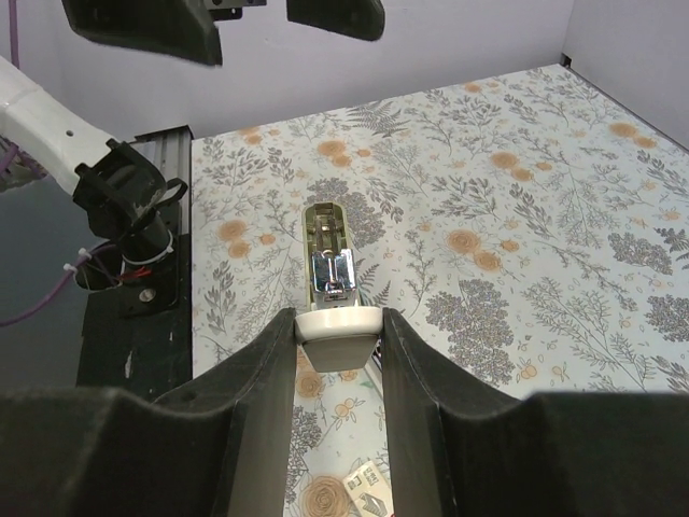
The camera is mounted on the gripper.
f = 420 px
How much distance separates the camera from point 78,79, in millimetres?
660
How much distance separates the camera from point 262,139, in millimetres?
717
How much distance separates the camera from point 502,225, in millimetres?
532
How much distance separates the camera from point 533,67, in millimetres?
849
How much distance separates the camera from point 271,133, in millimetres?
728
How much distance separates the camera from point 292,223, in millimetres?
570
